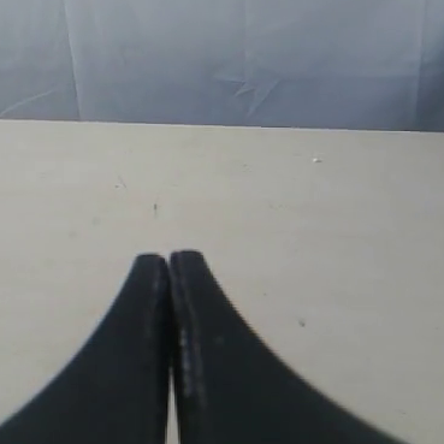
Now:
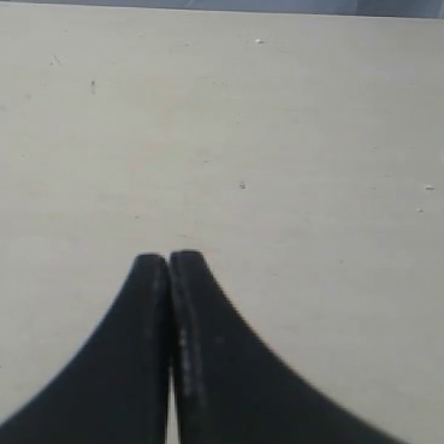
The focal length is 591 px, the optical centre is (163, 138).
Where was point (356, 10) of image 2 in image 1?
[414, 125]
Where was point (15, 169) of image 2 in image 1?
[81, 300]
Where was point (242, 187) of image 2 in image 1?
[301, 324]
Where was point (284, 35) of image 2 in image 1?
[341, 154]
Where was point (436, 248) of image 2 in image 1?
out of view
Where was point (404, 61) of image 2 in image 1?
out of view
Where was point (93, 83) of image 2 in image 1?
[155, 207]
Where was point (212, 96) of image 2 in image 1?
[270, 222]
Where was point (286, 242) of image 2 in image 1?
[347, 390]
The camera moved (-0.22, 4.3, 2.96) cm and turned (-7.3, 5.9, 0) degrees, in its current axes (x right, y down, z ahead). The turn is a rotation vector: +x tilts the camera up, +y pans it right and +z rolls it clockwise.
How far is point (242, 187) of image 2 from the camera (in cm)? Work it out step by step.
In image 1: (301, 324)
Lens distortion: small
Without the rotation = (301, 324) rotated by (7.3, -5.9, 0) degrees = (235, 241)
Disparity in y = 241 - 187 = 54 px
Pixels from centre = 241 - 138 = 103 px
Depth = (focal length * move down - pixels from centre * move ahead) / disparity = (591 * 4.3 - 103 * 2.96) / 54 = (2541.3 - 304.88) / 54 = 2236.42 / 54 = 41.4 cm
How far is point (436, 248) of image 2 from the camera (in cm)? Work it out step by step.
In image 1: out of view, so can't triangulate
Estimated depth ≈ 37.4 cm
